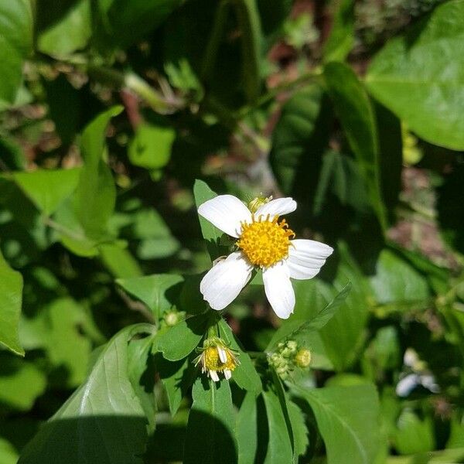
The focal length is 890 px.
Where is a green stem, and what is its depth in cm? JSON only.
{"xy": [279, 90], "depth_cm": 23.7}
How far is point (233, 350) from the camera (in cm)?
16.0
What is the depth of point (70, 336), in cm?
23.4
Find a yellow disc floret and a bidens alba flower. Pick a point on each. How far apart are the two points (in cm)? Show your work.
Yellow disc floret: pixel (265, 240), depth ≈ 16.3 cm
Bidens alba flower: pixel (260, 252), depth ≈ 16.4 cm
Offset in the image plane ≈ 0.2 cm
Depth offset = 16.4 − 16.3 = 0.1 cm
Distance = √(offset in the image plane² + depth offset²) = √(0.2² + 0.1²) = 0.2 cm
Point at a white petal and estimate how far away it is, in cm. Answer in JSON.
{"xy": [226, 281], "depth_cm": 15.9}
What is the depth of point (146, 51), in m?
0.253
